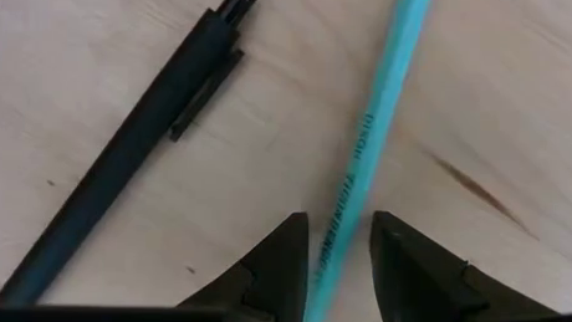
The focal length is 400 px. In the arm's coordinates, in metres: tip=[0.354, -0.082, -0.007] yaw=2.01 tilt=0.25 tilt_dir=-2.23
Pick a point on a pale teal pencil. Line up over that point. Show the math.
Pale teal pencil: at (388, 93)
Spot straight below the gripper: (342, 227)
Gap right in the image ~ 0.012 m
Gap up in the image ~ 0.037 m
Image right, in the arm's axes = (cos(yaw), sin(yaw)) = (cos(2.01), sin(2.01)) = (-0.425, 0.905)
Image up, in the arm's axes = (-sin(yaw), cos(yaw)) = (-0.905, -0.425)
Move = gap right * image right + gap up * image up = 0.012 * (-0.425, 0.905) + 0.037 * (-0.905, -0.425) = (-0.039, -0.005) m
Goal = tip + move = (0.354, -0.082) + (-0.039, -0.005) = (0.315, -0.087) m
Length of the move = sqrt((-0.039)**2 + (-0.005)**2) = 0.039 m
Lined up before moving (within 0.02 m)? 0.039 >= 0.02, so no
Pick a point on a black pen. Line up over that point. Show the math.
Black pen: at (138, 143)
Spot straight below the gripper: (342, 227)
Gap right in the image ~ -0.056 m
Gap up in the image ~ 0.023 m
Image right, in the arm's axes = (cos(yaw), sin(yaw)) = (cos(2.01), sin(2.01)) = (-0.425, 0.905)
Image up, in the arm's axes = (-sin(yaw), cos(yaw)) = (-0.905, -0.425)
Move = gap right * image right + gap up * image up = -0.056 * (-0.425, 0.905) + 0.023 * (-0.905, -0.425) = (0.003, -0.060) m
Goal = tip + move = (0.354, -0.082) + (0.003, -0.060) = (0.357, -0.142) m
Length of the move = sqrt(0.003**2 + (-0.060)**2) = 0.060 m
Lined up before moving (within 0.02 m)? 0.060 >= 0.02, so no
